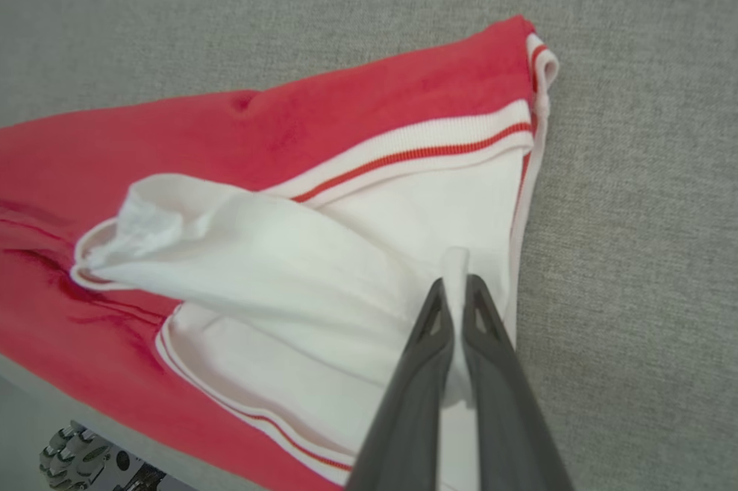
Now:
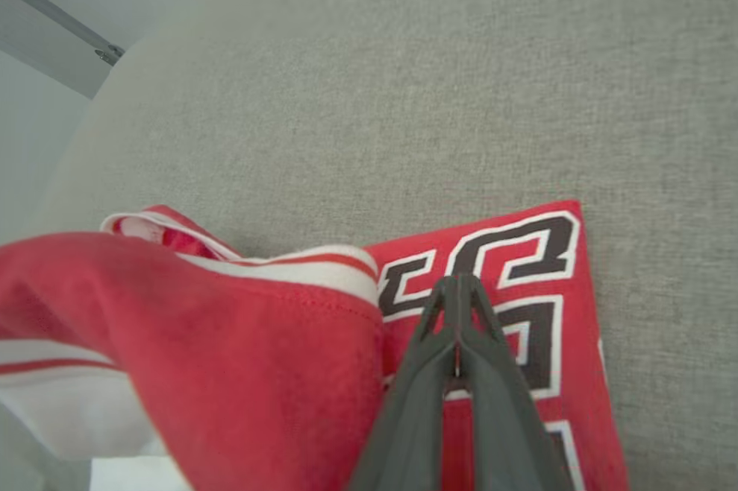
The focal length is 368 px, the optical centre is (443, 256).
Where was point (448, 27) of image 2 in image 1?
out of view
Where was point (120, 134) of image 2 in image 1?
out of view
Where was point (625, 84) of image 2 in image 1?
out of view
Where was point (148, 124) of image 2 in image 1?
out of view
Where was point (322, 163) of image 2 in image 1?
[143, 12]
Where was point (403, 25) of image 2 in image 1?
out of view
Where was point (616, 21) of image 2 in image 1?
out of view
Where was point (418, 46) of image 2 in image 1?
out of view
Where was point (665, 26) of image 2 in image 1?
out of view
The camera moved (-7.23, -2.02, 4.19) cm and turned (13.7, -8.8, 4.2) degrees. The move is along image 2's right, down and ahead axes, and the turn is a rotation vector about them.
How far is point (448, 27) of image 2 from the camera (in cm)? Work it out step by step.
Same point in image 1: out of view, so can't triangulate
Depth by eye ≈ 18.8 cm
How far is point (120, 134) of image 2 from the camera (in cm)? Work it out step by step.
Same point in image 1: out of view, so can't triangulate
Depth by eye ≈ 32.8 cm
